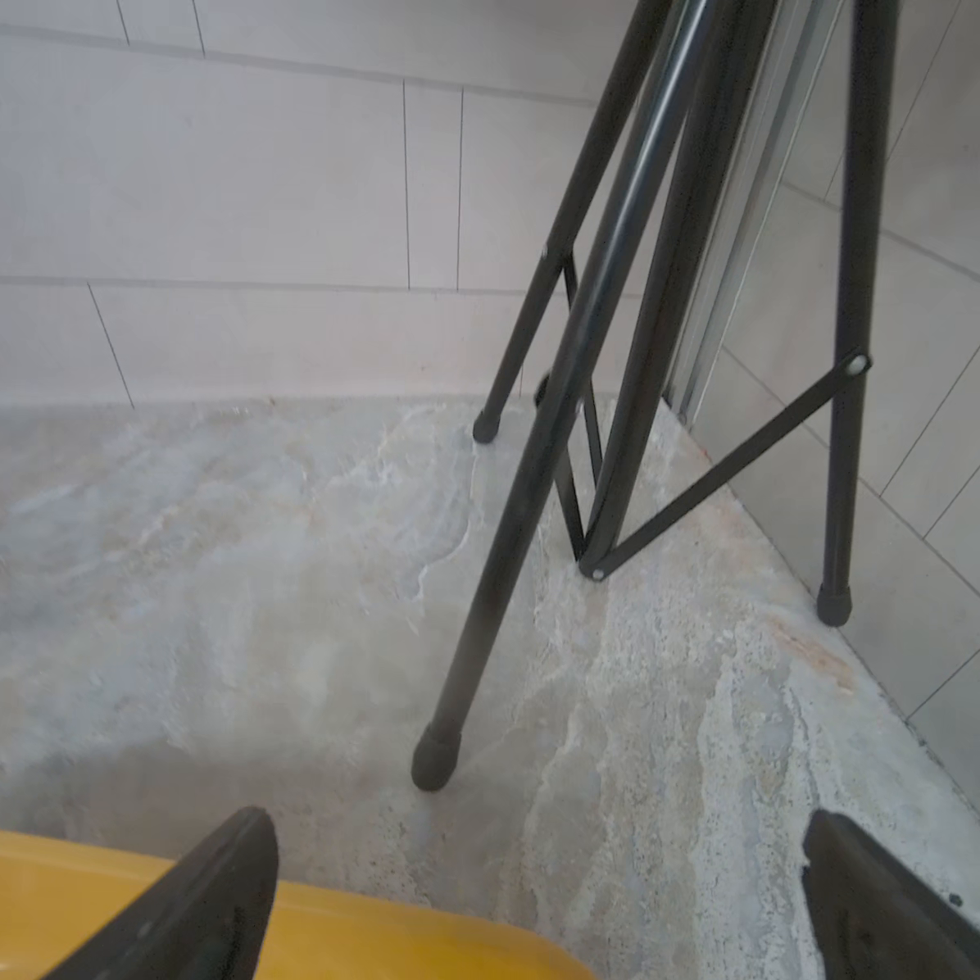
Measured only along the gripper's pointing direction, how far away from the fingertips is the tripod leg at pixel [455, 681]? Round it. 4 inches
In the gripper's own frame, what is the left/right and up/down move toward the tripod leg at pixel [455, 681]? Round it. left by 1 inch, down by 2 inches
